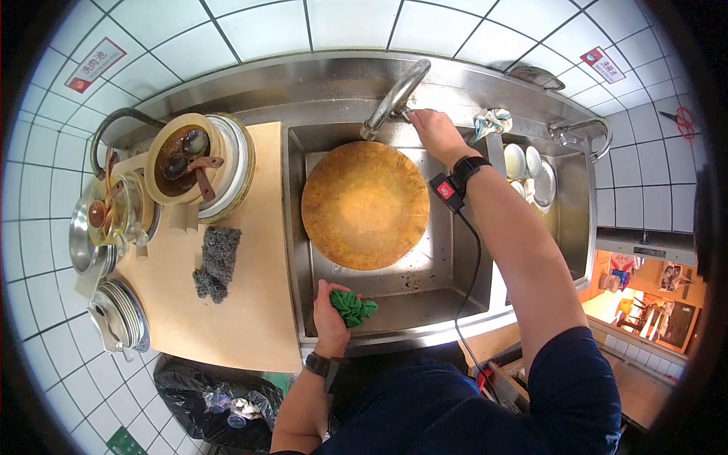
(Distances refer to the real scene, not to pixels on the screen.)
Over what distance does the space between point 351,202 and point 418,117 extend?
0.311m

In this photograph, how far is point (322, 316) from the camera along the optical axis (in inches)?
15.43

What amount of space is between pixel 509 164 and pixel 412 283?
507mm

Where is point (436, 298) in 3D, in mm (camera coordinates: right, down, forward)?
(275, 261, 750)

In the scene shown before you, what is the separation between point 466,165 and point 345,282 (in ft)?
1.800

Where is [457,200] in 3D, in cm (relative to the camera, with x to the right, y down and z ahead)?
(16.3, -3.8, 35.6)

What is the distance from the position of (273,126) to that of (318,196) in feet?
0.777

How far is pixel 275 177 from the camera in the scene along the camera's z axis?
45.9 cm

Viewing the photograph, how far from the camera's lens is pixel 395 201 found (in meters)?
0.651

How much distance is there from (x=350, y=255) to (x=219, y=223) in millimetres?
355

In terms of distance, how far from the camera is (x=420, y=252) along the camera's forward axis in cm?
77.1

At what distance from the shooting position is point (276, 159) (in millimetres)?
459

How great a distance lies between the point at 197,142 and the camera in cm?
35.2

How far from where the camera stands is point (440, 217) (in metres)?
0.772

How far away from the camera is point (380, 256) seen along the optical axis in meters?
0.652

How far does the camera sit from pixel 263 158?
454mm

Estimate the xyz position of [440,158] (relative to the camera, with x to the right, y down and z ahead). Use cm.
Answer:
(14.6, -11.4, 38.2)

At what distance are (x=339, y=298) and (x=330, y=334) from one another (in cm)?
6.9
